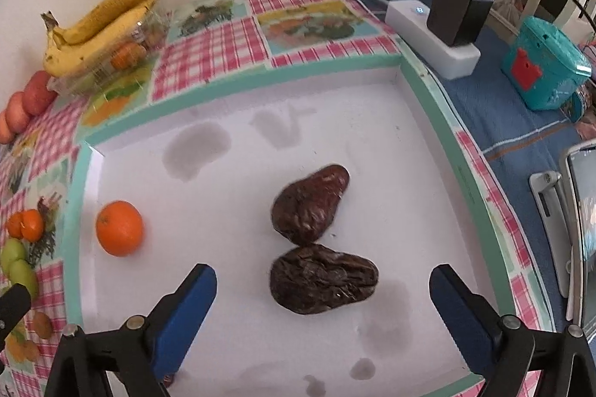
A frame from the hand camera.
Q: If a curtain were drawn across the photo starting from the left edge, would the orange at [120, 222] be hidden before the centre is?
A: yes
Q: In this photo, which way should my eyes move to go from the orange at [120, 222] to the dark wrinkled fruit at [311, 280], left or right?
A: right
